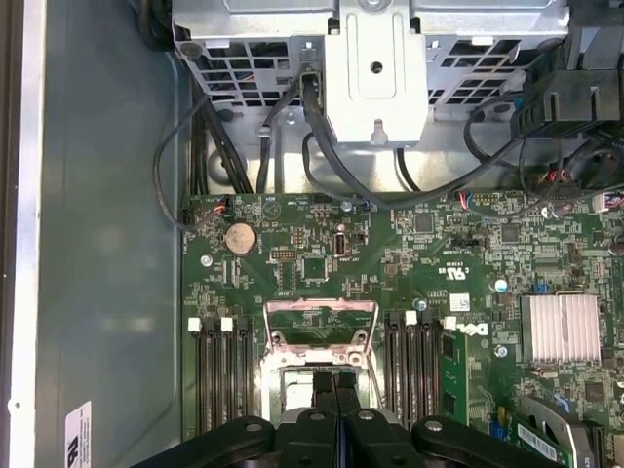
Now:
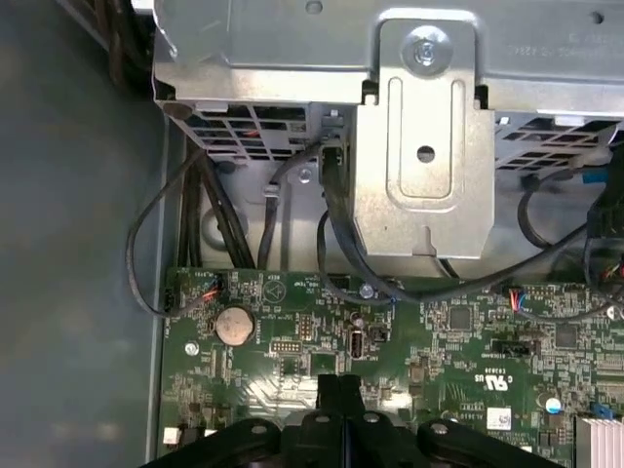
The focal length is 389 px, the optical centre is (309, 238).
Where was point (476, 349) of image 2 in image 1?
[438, 247]
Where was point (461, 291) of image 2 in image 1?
[422, 197]
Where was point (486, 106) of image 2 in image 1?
[418, 32]
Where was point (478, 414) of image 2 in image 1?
[442, 300]
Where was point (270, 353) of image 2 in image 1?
[271, 260]
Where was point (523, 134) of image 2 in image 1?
[454, 59]
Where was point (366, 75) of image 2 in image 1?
[330, 14]
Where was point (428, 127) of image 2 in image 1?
[377, 48]
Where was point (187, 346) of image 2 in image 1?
[202, 259]
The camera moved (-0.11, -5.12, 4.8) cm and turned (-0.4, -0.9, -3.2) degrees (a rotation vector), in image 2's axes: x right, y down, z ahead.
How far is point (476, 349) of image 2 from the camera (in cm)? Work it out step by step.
Match in image 1: (438, 247)
Lens distortion: small
Corrected for the turn = (438, 247) rotated by (0.4, 0.9, 3.2) degrees = (444, 252)
Shift in y = 252 - 349 = -97 px
Pixels from centre = 252 - 238 = 14 px
Depth = (focal length × move down - pixels from centre × move ahead) / shift = (389 × (-5.12) - 14 × 4.8) / (-97) = (-1991.68 - 67.2) / (-97) = -2058.88 / (-97) = 21.2 cm
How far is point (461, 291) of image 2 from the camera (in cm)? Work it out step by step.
Match in image 1: (422, 197)
Lens distortion: small
Corrected for the turn = (422, 197) rotated by (0.4, 0.9, 3.2) degrees = (431, 201)
Shift in y = 201 - 291 = -90 px
Pixels from centre = 201 - 238 = -37 px
Depth = (focal length × move down - pixels from centre × move ahead) / shift = (389 × (-5.12) - (-37) × 4.8) / (-90) = (-1991.68 - (-177.6)) / (-90) = -1814.08 / (-90) = 20.2 cm
